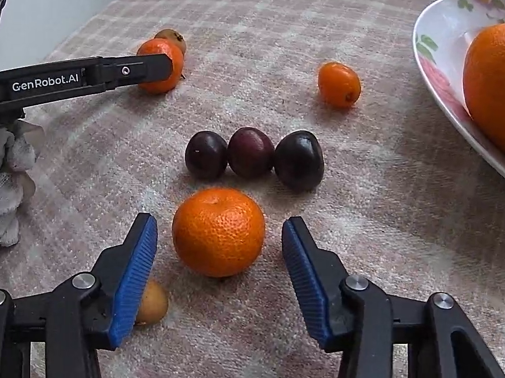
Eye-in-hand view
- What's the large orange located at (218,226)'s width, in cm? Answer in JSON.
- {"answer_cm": 3.6}
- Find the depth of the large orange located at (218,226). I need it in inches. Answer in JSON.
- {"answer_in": 4.3}
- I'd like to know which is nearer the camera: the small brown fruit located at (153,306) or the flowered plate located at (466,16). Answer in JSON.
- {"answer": "small brown fruit"}
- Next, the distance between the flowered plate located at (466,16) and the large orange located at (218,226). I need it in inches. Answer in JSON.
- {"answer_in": 8.3}
